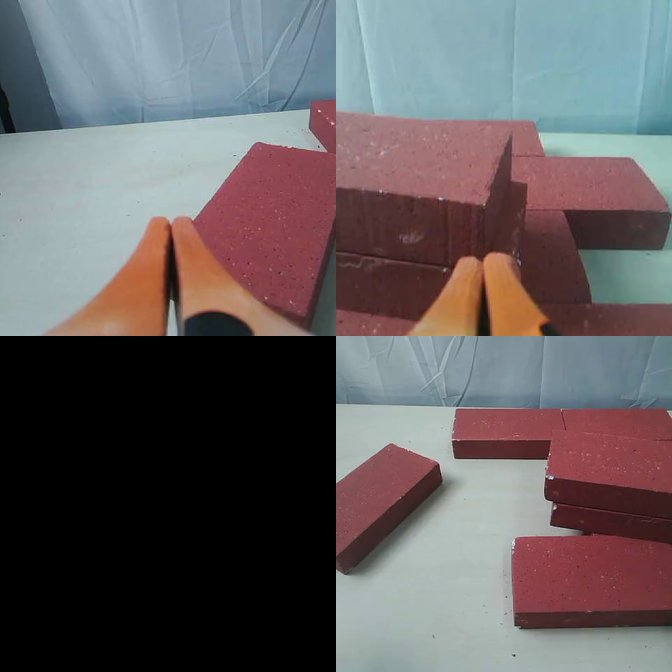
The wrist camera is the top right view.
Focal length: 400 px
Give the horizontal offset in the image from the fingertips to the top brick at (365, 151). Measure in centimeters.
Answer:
8.1 centimeters to the left
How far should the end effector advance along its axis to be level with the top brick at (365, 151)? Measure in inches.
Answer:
6.5 inches
